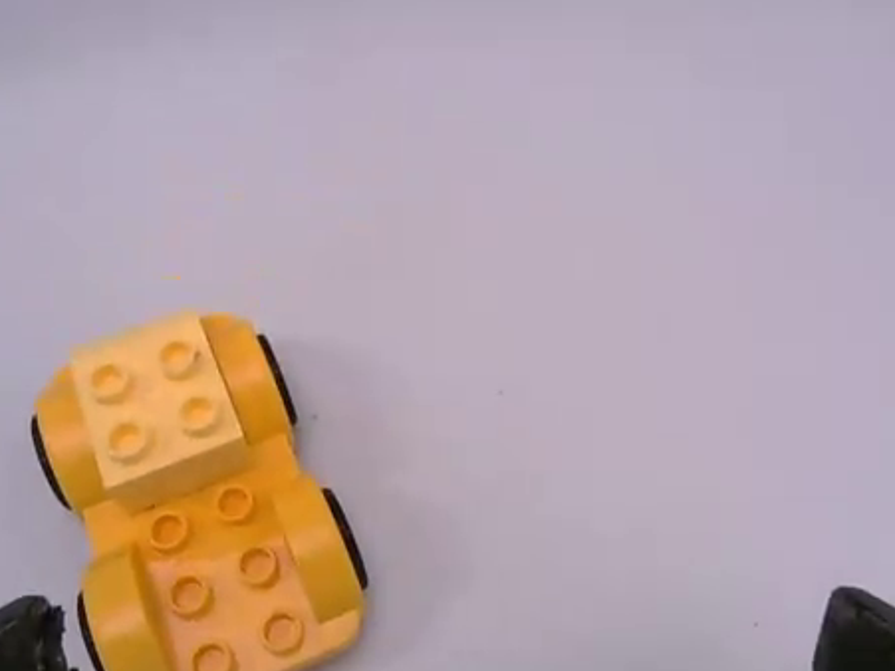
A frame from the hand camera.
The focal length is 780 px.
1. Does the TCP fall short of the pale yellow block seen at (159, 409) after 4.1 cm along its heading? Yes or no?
yes
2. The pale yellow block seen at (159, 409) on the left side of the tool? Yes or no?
yes
